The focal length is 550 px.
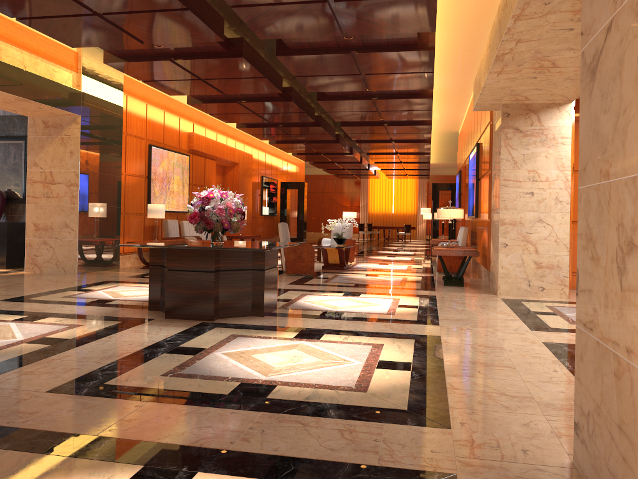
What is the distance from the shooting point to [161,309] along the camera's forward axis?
5977 millimetres

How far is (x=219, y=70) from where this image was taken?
8472 mm

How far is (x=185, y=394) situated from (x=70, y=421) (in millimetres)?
653

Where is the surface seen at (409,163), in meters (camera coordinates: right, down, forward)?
(3.54, -2.12, 21.56)

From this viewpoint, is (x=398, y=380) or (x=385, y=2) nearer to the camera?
(x=398, y=380)

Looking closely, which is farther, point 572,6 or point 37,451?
point 572,6

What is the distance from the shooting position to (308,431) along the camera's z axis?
2.69m

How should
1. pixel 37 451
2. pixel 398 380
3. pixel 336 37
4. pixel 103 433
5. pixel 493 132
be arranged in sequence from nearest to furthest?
pixel 37 451 → pixel 103 433 → pixel 398 380 → pixel 336 37 → pixel 493 132

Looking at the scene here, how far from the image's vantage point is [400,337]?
4.92 metres

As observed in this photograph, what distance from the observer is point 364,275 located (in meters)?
10.4

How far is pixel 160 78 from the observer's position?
29.7ft

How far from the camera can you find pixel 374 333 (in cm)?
504

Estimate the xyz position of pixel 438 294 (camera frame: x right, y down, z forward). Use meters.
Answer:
(1.71, 1.10, 7.85)

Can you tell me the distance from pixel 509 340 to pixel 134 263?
28.5 feet

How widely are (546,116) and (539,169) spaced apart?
0.76 metres

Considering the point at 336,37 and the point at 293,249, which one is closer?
the point at 336,37

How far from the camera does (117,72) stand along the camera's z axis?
417 inches

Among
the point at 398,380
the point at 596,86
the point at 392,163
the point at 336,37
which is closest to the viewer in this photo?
the point at 596,86

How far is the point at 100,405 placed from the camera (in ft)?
9.82

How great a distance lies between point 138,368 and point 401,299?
14.0 ft

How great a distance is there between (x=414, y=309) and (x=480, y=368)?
257 centimetres

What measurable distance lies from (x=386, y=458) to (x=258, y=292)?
354 cm

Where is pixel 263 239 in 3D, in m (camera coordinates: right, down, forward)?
(-2.07, 0.81, 20.47)
